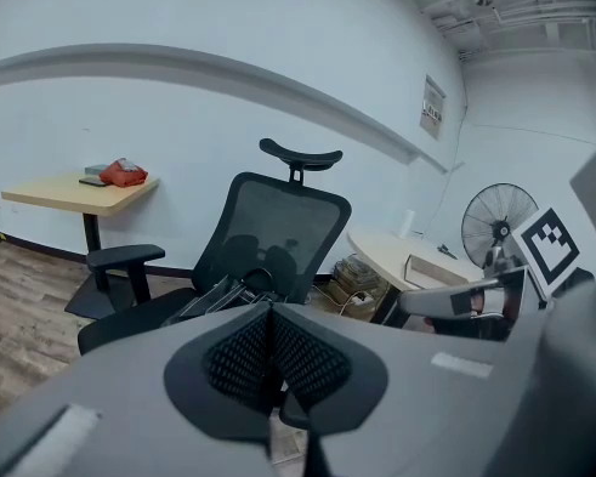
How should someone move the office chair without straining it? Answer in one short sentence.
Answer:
Push it by the sturdy backrest frame or seat rather than pulling on the headrest.
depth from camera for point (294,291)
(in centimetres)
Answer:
approximately 60.9cm
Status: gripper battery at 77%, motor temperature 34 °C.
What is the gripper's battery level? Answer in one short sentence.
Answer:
The gripper battery is at 77%.
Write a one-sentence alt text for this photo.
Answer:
A wide-angle view from a gripper shows a black office chair in a white-walled room with light wooden tables and a fan.
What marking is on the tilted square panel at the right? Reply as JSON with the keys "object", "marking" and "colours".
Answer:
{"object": "square panel", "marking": "blocky fiducial-style marker", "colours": ["black", "white"]}
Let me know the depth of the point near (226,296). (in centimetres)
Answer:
approximately 50.6cm
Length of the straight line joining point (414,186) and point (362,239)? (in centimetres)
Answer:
approximately 137.2cm
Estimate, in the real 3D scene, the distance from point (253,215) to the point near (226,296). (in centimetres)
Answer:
approximately 34.2cm
